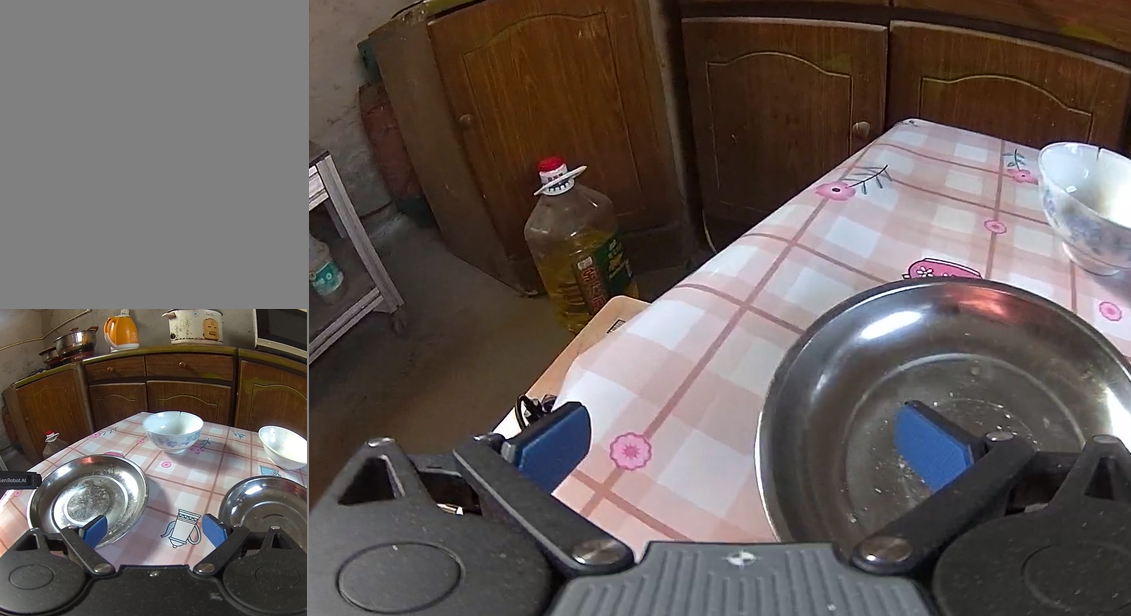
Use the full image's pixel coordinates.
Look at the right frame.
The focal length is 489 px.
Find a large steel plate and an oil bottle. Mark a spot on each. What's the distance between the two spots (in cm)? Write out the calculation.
Large steel plate: at (977, 372), depth ≈ 24.9 cm
Oil bottle: at (577, 248), depth ≈ 82.2 cm
Gap across the image ≈ 44.1 cm
Depth gap = 82.2 − 24.9 = 57.3 cm
Distance = √(gap across the image² + depth gap²) = √(44.1² + 57.3²) = 72.3 cm
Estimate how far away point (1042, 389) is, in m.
0.235
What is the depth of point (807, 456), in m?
0.210
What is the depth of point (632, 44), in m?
0.767
